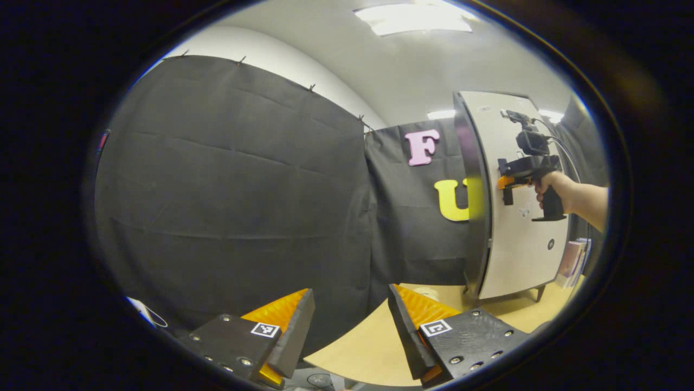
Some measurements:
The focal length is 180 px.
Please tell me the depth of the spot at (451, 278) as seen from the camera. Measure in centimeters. Estimated at 87.8 cm.
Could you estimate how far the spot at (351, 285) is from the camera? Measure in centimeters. Maybe 100.9 cm.
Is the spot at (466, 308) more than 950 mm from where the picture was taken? No.
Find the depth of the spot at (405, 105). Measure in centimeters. Close to 265.8 cm.
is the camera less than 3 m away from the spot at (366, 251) Yes.
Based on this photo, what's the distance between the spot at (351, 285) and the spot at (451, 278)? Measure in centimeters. roughly 67.9 cm
